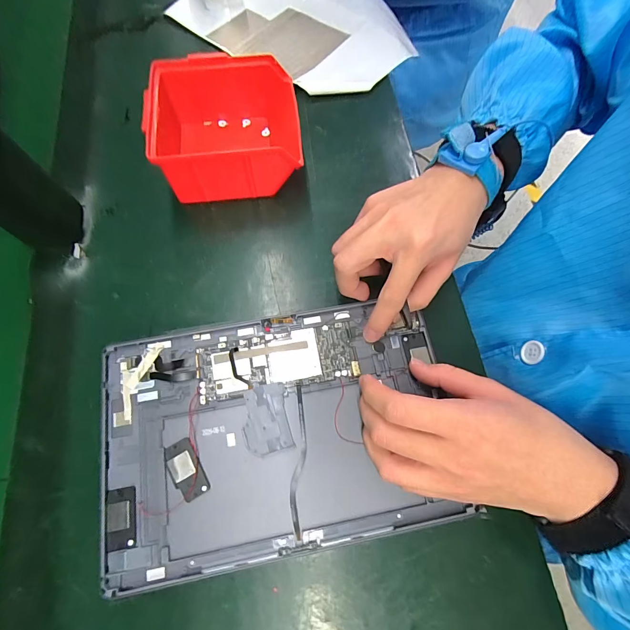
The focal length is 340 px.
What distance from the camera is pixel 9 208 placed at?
0.273 metres

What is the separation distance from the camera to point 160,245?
1.059 ft

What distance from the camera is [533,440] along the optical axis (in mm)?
194

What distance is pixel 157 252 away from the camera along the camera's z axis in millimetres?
321

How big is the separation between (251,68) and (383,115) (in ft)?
0.517

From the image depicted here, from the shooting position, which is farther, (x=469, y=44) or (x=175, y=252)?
(x=469, y=44)

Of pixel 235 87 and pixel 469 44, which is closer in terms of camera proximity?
pixel 235 87

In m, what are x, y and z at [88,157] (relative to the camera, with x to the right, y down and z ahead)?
(-0.242, -0.168, 0.360)

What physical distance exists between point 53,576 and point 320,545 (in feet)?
0.627

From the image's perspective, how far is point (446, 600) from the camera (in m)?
0.241

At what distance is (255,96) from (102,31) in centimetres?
24.3

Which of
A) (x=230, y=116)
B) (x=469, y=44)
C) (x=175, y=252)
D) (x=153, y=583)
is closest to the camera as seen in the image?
(x=153, y=583)

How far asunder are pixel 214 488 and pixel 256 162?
0.265 metres

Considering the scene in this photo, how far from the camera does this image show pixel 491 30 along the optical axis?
0.621 metres

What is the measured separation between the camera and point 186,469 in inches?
9.35

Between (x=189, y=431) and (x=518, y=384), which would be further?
(x=518, y=384)

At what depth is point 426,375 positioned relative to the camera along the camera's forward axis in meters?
0.247

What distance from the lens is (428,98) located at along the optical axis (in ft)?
2.199

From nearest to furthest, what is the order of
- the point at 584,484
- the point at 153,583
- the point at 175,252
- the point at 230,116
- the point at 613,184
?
the point at 584,484, the point at 153,583, the point at 613,184, the point at 175,252, the point at 230,116

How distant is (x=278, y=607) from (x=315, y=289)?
24.4 centimetres

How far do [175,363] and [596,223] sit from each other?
1.114 feet

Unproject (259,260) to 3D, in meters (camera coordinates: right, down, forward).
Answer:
(-0.054, -0.052, 0.321)

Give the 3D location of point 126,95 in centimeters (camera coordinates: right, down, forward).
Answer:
(-21.2, -24.7, 37.7)
